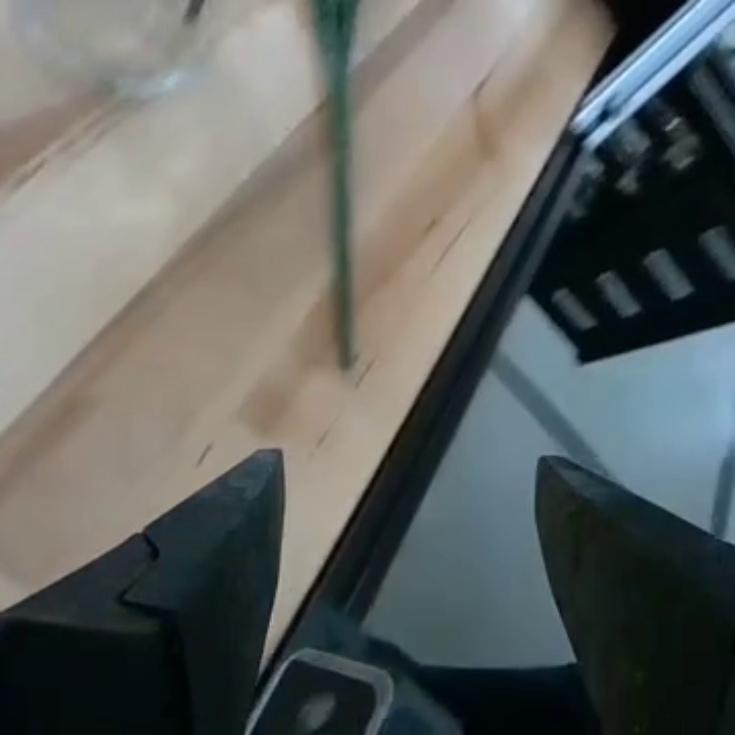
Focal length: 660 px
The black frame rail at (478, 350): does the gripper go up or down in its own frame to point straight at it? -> Down
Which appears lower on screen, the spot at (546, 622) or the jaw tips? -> The spot at (546, 622)
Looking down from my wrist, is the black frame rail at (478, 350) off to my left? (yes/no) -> No
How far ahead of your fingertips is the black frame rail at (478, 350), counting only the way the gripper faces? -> Roughly 15.7 centimeters
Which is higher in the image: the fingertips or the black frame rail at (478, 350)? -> The black frame rail at (478, 350)
